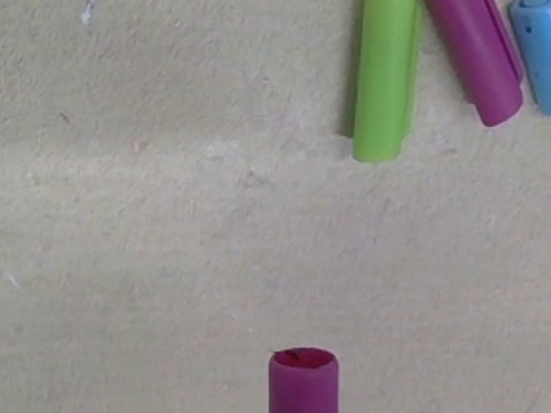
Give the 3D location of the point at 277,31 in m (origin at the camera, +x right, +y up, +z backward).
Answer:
(0.001, 0.038, -0.186)

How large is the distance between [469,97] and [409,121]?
0.72 inches

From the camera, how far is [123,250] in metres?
0.203

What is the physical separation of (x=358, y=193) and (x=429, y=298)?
0.043 meters

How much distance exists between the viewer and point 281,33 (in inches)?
7.33

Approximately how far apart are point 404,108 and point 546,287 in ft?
0.273

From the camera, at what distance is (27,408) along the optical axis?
0.717 ft

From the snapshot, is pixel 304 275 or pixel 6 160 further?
pixel 304 275

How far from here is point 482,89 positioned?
19.2 cm

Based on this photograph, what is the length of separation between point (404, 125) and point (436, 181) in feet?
0.086

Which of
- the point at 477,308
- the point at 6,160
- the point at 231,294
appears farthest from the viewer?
the point at 477,308

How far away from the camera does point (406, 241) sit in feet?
0.720

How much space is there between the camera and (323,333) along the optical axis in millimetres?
229

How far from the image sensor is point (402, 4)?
17.9 centimetres

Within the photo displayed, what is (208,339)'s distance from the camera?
0.221 metres

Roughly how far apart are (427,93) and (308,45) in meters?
0.032

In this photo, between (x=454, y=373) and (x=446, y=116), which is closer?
(x=446, y=116)

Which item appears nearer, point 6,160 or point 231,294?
point 6,160

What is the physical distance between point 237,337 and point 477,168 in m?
0.078

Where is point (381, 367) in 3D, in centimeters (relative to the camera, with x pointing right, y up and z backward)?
(3.1, -4.8, -24.0)

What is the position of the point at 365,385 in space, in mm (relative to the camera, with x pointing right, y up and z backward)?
(27, -53, -241)

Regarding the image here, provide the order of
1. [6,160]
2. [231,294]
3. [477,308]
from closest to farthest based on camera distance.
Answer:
[6,160], [231,294], [477,308]

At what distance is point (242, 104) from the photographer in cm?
19.2
